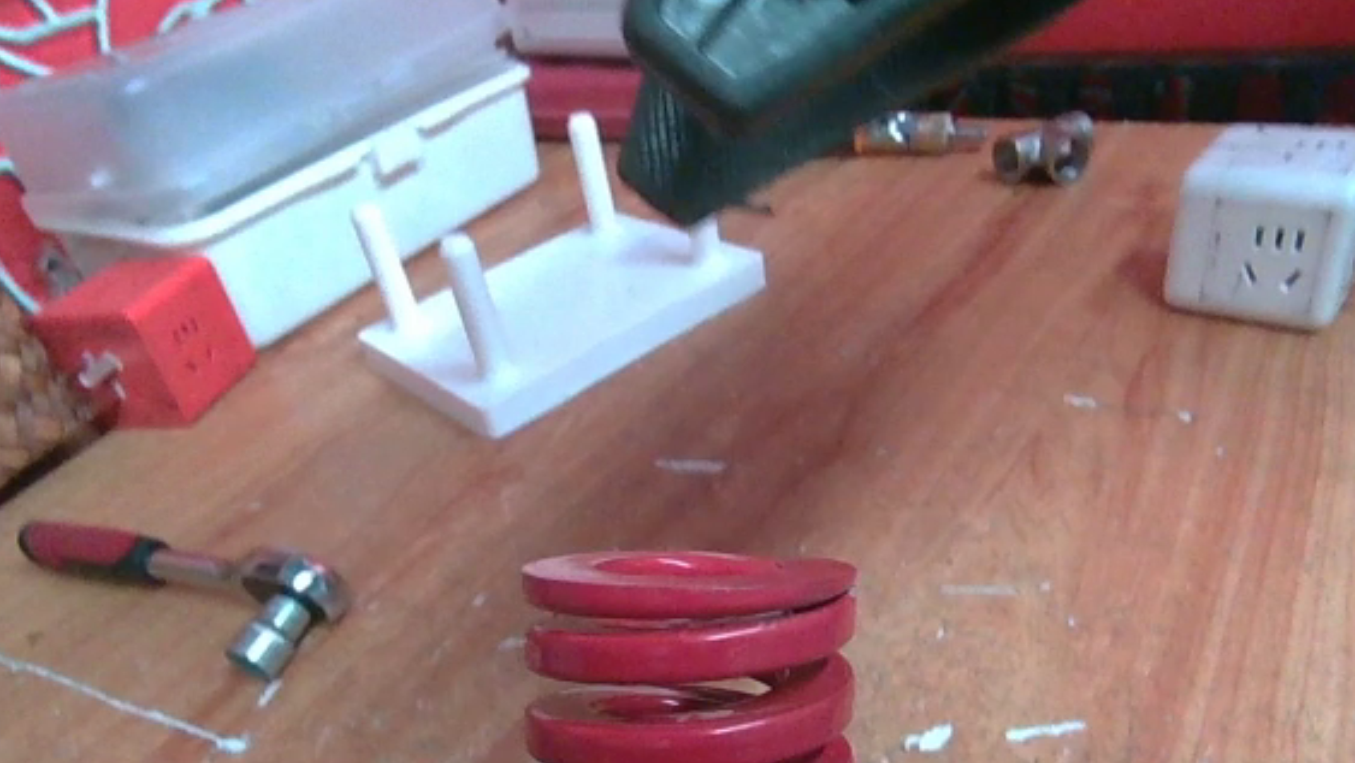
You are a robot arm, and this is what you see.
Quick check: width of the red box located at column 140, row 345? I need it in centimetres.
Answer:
About 7.7 cm, judging by the image.
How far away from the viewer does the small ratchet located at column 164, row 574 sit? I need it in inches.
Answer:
Roughly 12.7 in from the viewpoint.
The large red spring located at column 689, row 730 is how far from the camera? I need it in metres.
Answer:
0.068 m, roughly.
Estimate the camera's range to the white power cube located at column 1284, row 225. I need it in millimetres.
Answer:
It's 323 mm away.
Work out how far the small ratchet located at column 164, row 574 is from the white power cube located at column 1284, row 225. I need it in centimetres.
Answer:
Estimated: 40.7 cm.
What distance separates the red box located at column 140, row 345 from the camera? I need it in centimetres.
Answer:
Estimated at 40.4 cm.
